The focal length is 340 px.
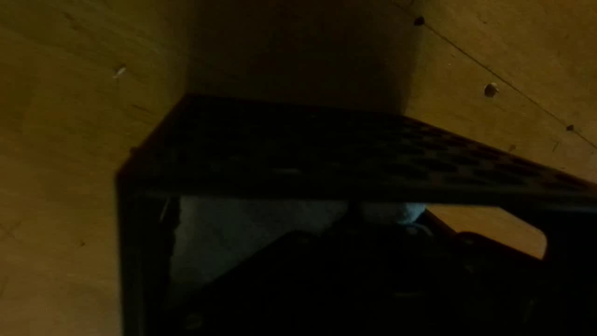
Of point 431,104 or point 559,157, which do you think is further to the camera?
point 559,157

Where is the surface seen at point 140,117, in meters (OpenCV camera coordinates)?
(-0.087, -0.029, 0.187)

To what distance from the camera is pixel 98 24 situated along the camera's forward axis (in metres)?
0.17

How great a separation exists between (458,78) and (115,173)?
0.21 m

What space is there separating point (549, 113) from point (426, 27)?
116 mm

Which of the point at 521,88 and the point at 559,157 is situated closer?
the point at 521,88

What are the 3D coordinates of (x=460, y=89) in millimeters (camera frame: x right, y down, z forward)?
(103, -52, 221)

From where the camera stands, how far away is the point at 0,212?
0.619 feet

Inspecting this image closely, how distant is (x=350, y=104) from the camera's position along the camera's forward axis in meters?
0.21

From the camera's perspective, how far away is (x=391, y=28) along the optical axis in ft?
0.65

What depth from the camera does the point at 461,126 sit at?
23.0 centimetres

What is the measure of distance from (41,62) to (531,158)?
311 millimetres

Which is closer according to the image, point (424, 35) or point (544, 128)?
point (424, 35)

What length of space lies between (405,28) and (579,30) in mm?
123

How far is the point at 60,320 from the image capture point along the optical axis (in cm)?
21.8

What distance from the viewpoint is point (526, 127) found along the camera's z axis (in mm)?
241

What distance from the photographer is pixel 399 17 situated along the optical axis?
0.648 ft

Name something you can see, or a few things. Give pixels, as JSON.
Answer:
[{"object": "white towel", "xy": [233, 233]}]
